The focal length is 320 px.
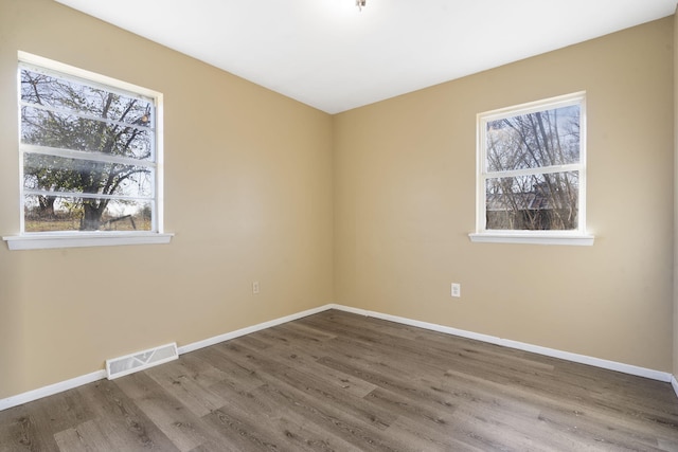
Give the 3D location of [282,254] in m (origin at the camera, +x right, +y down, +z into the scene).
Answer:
(-0.64, 0.32, 3.63)

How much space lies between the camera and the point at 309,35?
246 centimetres

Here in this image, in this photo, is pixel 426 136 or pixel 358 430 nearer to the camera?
pixel 358 430

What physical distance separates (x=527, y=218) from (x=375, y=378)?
191cm

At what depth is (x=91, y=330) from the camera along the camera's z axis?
88.6 inches

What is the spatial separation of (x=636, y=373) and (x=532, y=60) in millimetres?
2548

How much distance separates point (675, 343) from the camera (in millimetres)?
2174

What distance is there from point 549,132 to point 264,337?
3.15m

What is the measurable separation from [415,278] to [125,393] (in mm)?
2666

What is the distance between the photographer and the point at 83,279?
2.22 meters

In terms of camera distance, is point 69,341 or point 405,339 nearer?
point 69,341

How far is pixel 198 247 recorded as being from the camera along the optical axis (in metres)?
2.86

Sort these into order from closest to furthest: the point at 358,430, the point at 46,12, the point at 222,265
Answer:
the point at 358,430 < the point at 46,12 < the point at 222,265

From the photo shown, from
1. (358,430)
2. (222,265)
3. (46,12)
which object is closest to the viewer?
(358,430)

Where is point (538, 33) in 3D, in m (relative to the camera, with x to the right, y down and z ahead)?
(1.48, -1.43, 2.41)

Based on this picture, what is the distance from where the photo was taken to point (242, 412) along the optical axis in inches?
75.0

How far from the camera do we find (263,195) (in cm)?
341

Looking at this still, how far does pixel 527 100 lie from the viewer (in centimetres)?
279

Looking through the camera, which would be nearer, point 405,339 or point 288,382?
point 288,382

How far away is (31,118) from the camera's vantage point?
2.09 metres

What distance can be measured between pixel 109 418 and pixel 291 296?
2.05 m

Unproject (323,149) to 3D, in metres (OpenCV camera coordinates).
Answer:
(-0.20, -0.98, 4.15)

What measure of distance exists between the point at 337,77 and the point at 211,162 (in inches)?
57.3
